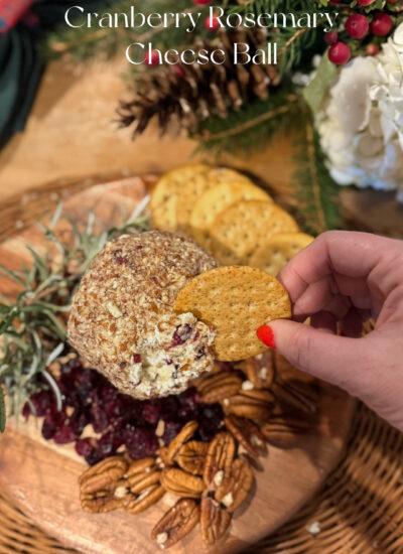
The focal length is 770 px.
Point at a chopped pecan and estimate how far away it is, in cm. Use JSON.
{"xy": [236, 486], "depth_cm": 43.9}
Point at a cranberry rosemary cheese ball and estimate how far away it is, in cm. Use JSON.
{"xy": [141, 315], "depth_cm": 39.4}
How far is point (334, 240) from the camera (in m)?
0.390
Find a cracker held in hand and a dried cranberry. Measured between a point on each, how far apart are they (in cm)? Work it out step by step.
Cracker held in hand: pixel (235, 307), depth ≈ 39.8 cm
Dried cranberry: pixel (142, 442), depth ≈ 44.7 cm
Gap in the image plane ≈ 9.6 cm
Depth gap = 44.7 − 39.8 = 4.9 cm
Distance = √(gap in the image plane² + depth gap²) = √(9.6² + 4.9²) = 10.8 cm
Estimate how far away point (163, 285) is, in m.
0.400
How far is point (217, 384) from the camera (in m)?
0.461
